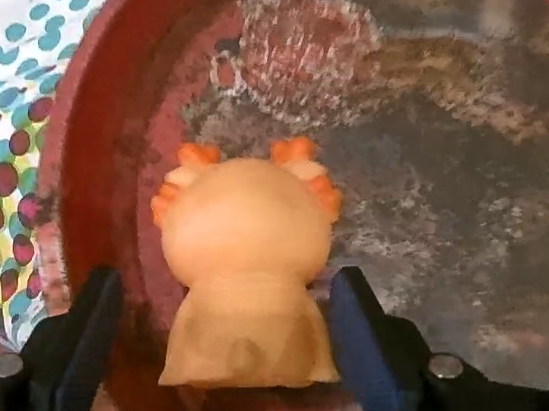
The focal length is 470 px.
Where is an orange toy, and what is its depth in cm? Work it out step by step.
Location: (242, 226)
Edges: (168, 263), (325, 261)
Apparent span = √((325 − 168)² + (263 − 261)²) = 157 px
Real span ≈ 4.6 cm
Depth = focal length × real span / apparent span = 470 × 4.6 / 157 = 13.8 cm
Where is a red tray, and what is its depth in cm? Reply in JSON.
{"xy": [534, 143], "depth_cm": 16.9}
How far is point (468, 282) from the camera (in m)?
0.150
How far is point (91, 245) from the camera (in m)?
0.151
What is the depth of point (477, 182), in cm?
16.6
